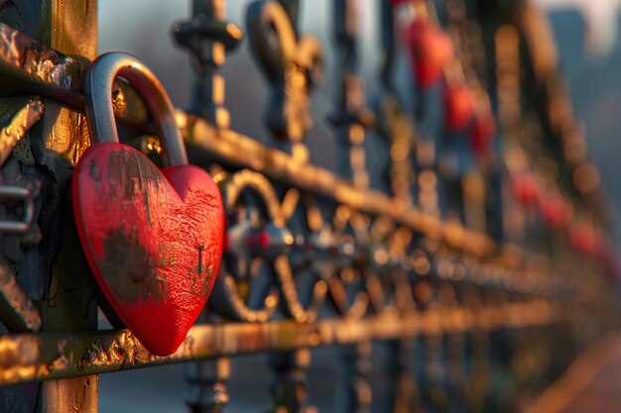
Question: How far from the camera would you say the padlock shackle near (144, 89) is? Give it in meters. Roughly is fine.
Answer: Depth: 0.35 meters.

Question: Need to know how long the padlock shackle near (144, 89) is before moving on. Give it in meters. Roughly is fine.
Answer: Estimated 0.03 meters.

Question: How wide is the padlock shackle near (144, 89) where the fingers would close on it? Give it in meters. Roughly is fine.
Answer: I'd put it at 0.02 meters.

